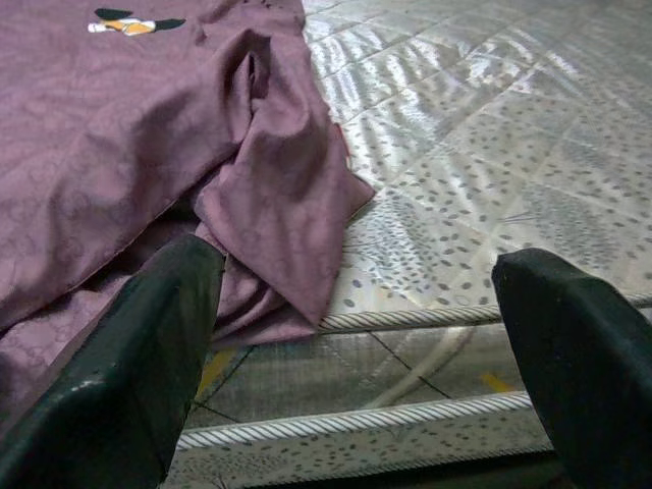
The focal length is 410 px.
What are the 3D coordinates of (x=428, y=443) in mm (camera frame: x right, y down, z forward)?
(83, 165, 340)

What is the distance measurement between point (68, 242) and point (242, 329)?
0.344 ft

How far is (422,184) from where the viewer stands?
384 mm

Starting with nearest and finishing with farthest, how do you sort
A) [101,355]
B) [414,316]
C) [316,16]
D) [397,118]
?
[101,355]
[414,316]
[397,118]
[316,16]

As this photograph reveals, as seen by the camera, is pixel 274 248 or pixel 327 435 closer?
pixel 274 248

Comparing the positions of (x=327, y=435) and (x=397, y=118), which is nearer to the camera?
(x=327, y=435)

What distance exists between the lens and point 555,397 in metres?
0.08

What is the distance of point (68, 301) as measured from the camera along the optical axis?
22.5cm

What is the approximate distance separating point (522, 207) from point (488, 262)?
82 mm

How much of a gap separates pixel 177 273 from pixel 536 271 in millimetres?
70

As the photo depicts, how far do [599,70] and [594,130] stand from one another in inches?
8.13

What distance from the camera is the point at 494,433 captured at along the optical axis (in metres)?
0.34

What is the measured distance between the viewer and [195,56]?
520 millimetres

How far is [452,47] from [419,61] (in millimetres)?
92

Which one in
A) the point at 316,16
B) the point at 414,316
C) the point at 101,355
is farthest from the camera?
the point at 316,16

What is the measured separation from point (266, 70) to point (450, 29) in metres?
0.58

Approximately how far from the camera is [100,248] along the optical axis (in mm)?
230

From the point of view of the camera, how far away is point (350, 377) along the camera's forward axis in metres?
0.27

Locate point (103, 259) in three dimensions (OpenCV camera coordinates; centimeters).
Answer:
(-12.4, 1.0, 23.2)

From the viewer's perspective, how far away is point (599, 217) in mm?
360

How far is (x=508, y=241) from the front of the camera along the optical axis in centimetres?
33.4

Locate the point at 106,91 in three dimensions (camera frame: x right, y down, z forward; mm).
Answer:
(-235, -160, 444)

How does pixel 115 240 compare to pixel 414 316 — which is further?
pixel 414 316
